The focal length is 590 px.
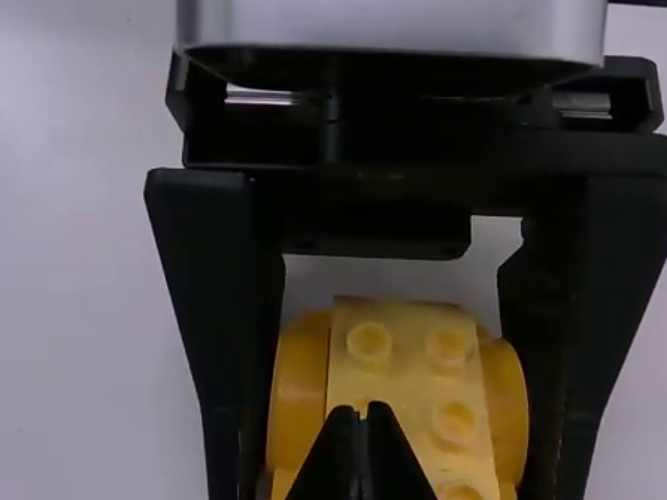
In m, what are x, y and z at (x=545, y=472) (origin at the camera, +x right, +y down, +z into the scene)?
(0.042, 0.044, 0.116)

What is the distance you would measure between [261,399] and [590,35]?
0.303ft

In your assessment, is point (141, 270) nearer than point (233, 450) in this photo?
No

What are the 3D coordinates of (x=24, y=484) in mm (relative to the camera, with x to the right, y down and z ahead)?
(-70, 53, 137)

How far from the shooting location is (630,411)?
159mm

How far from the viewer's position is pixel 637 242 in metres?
0.102

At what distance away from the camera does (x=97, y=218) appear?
19.4cm

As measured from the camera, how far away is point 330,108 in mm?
104

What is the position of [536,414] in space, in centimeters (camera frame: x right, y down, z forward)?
(4.3, 3.4, 12.2)

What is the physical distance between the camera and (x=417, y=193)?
4.83 inches

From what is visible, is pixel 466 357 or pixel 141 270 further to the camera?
pixel 141 270

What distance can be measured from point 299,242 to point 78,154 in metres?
0.115

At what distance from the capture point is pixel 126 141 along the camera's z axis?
0.222 metres

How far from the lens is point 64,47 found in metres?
0.263

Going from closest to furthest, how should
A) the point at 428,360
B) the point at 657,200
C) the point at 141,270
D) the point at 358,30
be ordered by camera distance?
the point at 358,30 → the point at 657,200 → the point at 428,360 → the point at 141,270

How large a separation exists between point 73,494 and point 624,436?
0.450 ft

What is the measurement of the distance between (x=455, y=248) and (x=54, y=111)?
17.4 cm

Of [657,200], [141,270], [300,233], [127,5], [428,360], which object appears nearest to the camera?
[657,200]

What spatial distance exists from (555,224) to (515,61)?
0.067m

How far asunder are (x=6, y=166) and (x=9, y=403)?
95 mm

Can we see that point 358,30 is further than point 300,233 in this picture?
No

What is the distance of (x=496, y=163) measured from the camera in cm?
10.2

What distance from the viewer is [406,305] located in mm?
130
